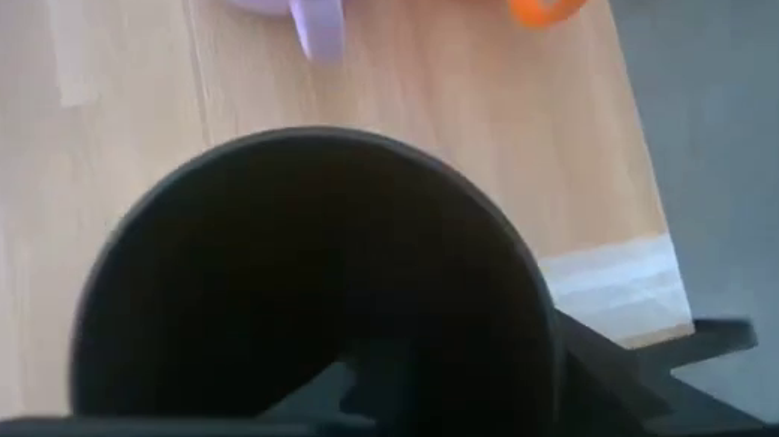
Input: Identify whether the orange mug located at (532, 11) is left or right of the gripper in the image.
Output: Right.
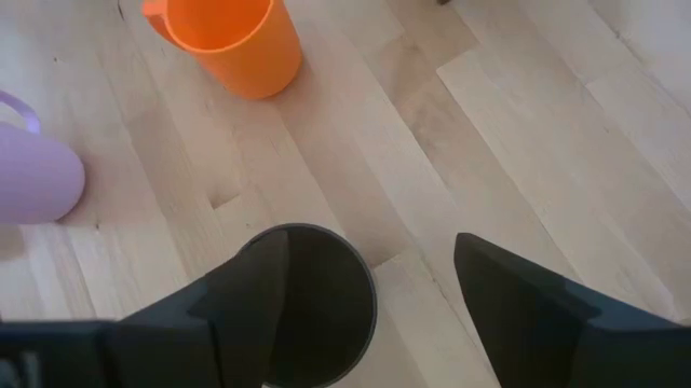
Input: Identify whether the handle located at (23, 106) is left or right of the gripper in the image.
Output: Left.
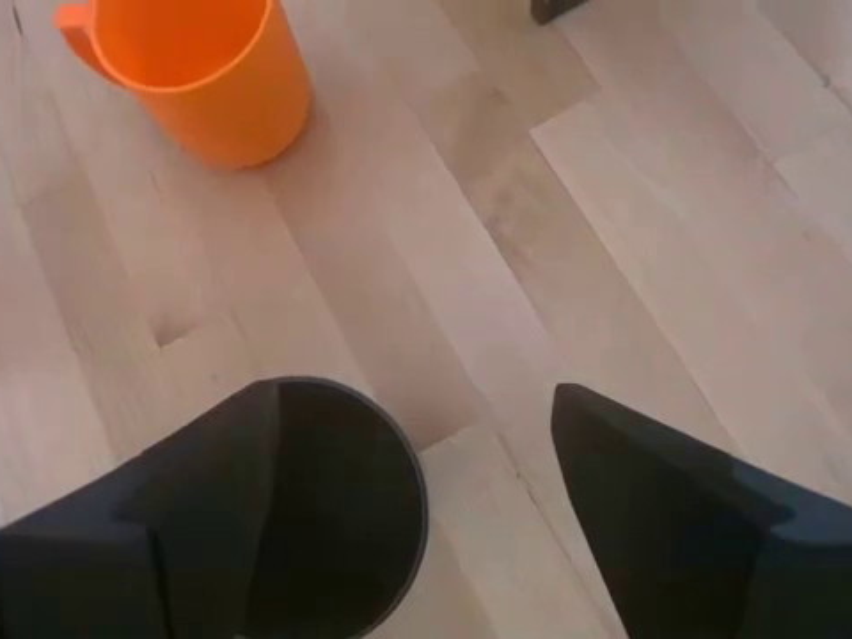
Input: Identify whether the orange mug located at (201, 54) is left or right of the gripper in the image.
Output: Left.
